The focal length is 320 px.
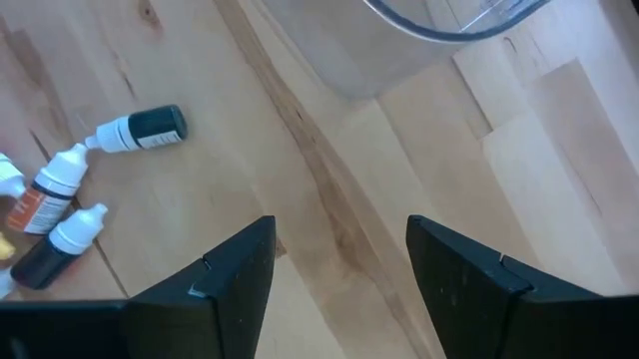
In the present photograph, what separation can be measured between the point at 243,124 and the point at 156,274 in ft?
0.315

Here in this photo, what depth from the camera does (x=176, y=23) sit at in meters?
0.181

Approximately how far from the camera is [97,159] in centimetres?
17.5

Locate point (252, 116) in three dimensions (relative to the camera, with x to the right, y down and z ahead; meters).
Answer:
(-0.038, -0.036, 0.185)

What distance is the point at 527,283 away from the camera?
63mm

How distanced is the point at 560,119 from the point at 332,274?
176 millimetres

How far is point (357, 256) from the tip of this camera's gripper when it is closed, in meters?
0.086

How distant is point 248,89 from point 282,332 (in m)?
0.140

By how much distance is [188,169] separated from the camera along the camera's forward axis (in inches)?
7.11

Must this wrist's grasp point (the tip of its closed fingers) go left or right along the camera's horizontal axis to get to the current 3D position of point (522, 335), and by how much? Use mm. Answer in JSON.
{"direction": "right", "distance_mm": 26}

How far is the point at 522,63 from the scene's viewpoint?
0.204 meters

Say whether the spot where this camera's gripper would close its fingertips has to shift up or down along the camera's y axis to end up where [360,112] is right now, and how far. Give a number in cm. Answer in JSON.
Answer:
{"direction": "up", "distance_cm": 5.8}

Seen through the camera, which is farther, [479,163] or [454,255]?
[479,163]

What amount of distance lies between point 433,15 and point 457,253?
0.173 m

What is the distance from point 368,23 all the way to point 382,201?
0.351 feet

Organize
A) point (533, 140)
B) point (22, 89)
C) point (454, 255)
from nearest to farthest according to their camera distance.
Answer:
point (454, 255), point (22, 89), point (533, 140)

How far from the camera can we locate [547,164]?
8.07 inches

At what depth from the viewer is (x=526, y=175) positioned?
0.667 ft

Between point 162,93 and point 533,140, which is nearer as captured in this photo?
point 162,93

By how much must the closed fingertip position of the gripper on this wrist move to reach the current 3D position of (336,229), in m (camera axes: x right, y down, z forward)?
(0.000, 0.011, 0.080)

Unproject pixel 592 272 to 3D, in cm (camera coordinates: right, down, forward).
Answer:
(17.6, 6.0, 20.7)

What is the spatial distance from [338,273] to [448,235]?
4.34 inches

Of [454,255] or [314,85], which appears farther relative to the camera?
[314,85]

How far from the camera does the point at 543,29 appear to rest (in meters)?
0.206

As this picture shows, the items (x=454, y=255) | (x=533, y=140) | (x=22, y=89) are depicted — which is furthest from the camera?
(x=533, y=140)

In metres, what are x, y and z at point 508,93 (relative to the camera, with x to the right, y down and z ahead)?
(0.120, -0.054, 0.203)

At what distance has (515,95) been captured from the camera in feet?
0.668
